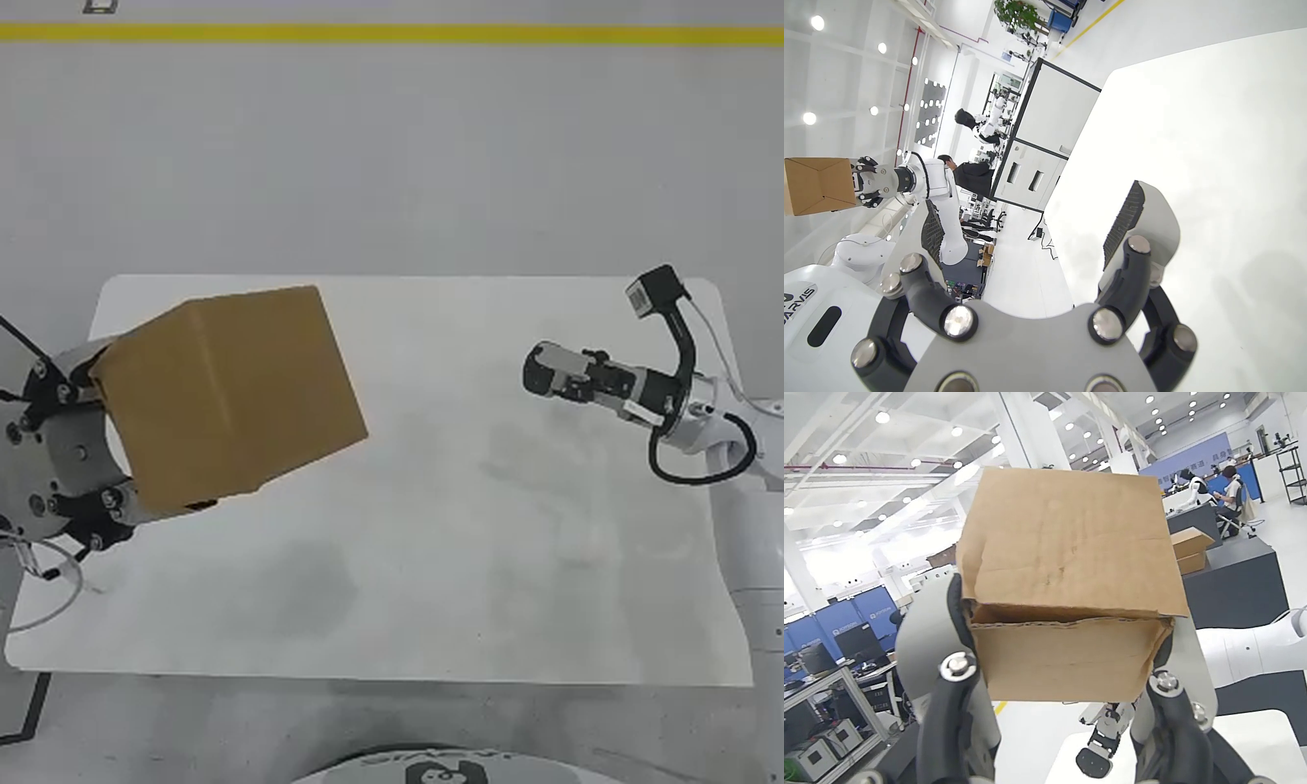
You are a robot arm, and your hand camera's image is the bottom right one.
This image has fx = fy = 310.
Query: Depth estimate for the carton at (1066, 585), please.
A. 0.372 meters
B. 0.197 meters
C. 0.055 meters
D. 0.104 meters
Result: D. 0.104 meters
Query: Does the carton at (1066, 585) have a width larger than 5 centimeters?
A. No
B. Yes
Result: B. Yes
